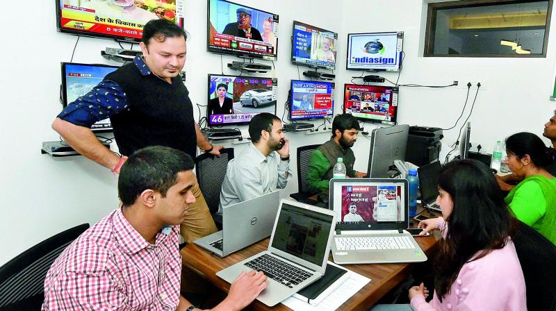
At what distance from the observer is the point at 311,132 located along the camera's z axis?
4.45m

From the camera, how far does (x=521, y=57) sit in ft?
11.9

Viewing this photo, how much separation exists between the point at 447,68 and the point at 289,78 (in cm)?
174

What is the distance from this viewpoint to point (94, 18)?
2406mm

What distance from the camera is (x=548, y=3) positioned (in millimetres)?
3631

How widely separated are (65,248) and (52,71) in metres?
1.67

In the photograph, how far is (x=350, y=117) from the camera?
2846 millimetres

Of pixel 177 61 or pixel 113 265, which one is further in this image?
pixel 177 61

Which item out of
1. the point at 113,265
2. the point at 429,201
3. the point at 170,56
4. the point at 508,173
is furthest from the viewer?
the point at 508,173

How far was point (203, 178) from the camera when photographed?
8.32ft

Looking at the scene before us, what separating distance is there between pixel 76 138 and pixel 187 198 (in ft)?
2.50

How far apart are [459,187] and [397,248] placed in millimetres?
486

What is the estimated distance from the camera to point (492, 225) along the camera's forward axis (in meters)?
1.24

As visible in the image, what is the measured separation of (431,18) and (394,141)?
2.57 m

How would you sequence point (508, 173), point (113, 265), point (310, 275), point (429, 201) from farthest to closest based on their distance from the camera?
point (508, 173) > point (429, 201) > point (310, 275) > point (113, 265)

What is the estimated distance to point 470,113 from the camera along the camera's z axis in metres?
3.94

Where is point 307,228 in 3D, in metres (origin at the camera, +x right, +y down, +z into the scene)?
(0.12, 0.29, 1.46)

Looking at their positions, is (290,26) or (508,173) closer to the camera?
(508,173)

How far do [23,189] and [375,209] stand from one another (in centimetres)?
211

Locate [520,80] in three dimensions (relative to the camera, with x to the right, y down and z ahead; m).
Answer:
(2.40, -0.75, 3.64)

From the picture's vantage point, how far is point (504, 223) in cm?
125

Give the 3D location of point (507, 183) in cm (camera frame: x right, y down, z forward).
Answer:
(175, 21, 280)

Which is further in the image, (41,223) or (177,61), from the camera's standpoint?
(41,223)
